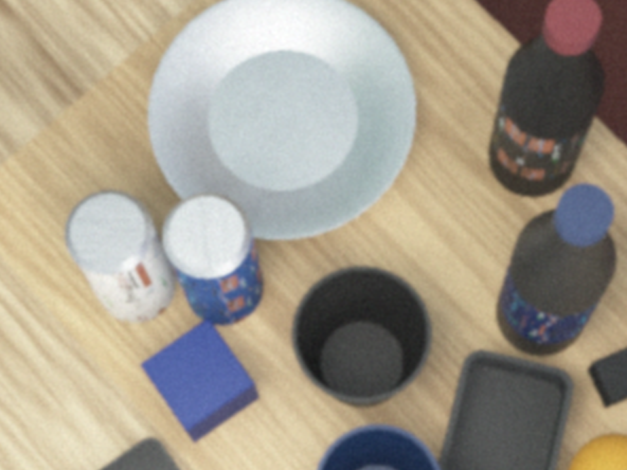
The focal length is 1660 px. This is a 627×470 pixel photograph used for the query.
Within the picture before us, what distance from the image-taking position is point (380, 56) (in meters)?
1.137

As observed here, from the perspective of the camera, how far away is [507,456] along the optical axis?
1.072 m

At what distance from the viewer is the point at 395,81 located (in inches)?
44.54

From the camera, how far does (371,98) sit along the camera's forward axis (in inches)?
44.75

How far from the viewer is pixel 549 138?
1009mm

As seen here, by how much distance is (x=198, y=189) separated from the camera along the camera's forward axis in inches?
43.90

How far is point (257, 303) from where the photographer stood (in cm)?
109.5

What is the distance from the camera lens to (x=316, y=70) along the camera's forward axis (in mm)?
1149

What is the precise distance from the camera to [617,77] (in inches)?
71.33
